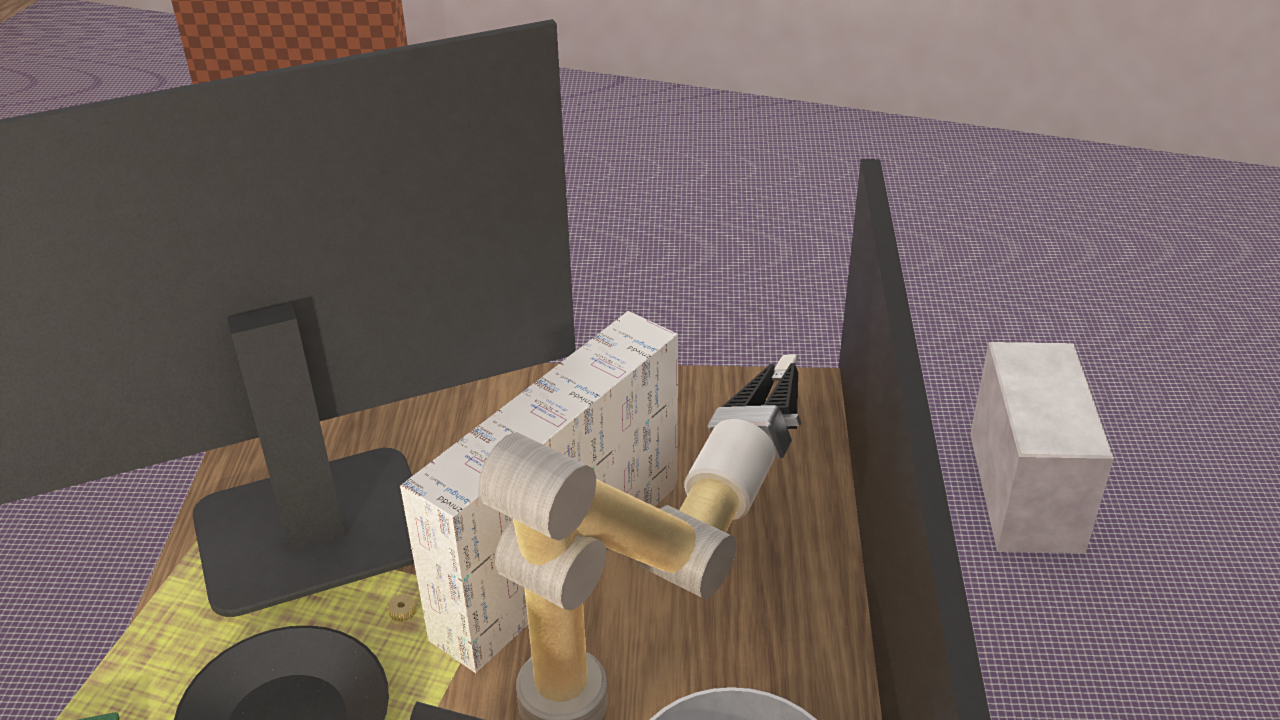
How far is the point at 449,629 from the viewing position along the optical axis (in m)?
1.146

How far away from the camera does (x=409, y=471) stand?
1.349m

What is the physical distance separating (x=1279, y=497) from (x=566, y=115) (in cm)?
211.4

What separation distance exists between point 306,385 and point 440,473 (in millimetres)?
171

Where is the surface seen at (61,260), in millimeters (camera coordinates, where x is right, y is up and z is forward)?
(-459, 79, 1025)

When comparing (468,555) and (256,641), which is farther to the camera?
(256,641)

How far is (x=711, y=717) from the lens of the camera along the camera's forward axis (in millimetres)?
1046

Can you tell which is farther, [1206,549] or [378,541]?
[1206,549]

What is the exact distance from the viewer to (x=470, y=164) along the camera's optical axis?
1.115 metres

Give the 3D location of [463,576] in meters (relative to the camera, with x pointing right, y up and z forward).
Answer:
(-0.147, -0.181, 1.080)

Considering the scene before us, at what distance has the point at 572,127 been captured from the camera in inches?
143.31

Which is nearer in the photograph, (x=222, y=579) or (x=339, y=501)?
(x=222, y=579)

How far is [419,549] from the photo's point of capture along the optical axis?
3.613ft

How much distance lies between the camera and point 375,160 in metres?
1.078

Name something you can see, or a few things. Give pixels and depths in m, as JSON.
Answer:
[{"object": "box", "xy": [570, 415], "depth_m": 1.126}, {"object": "USB stick", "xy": [783, 366], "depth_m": 1.294}]

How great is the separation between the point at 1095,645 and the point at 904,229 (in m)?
1.298

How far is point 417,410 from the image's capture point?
4.723 ft

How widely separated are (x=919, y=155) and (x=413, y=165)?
2.608 meters
